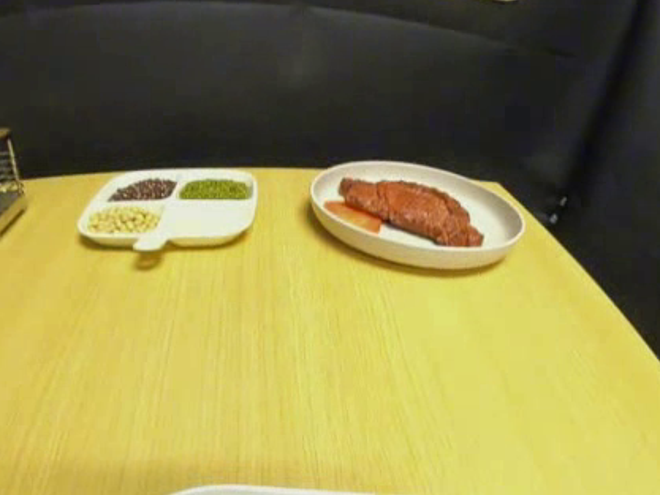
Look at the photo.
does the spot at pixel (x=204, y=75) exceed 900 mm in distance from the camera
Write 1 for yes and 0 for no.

0

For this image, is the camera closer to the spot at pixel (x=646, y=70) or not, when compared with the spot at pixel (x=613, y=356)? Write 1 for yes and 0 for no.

0

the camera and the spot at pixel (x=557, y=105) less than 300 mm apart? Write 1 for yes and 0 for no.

0

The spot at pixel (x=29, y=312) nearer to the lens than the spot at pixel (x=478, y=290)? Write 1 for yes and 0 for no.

1

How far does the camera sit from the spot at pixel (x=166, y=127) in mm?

628

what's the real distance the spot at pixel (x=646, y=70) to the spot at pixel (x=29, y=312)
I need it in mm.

860

